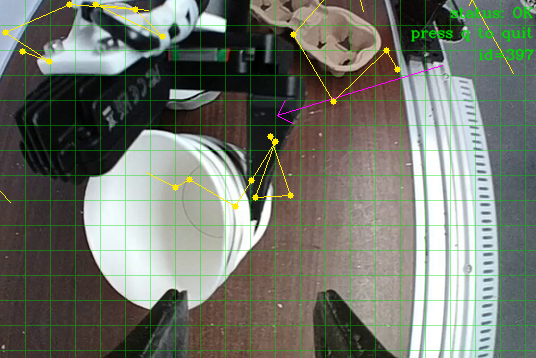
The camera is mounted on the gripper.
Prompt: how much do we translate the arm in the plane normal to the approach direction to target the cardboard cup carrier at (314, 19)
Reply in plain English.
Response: Getting the TCP in line with the cardboard cup carrier at (314, 19) takes 8.7 cm to the right and 7.8 cm up.

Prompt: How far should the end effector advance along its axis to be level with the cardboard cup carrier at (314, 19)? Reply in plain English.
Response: The axial distance from the jaws to the cardboard cup carrier at (314, 19) is 37.6 cm.

